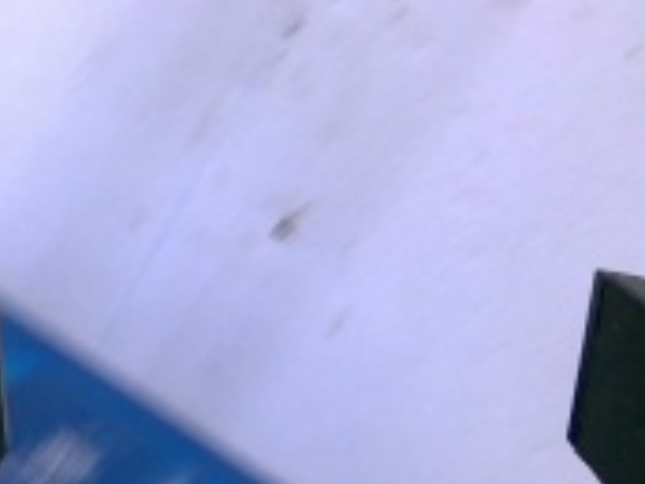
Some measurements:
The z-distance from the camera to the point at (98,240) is 31.6 cm.
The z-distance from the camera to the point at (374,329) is 31.0 cm.
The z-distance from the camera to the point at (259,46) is 31.6 cm.
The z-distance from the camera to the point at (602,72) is 31.0 cm.
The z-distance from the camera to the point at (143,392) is 31.3 cm.
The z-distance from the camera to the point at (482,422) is 30.7 cm.
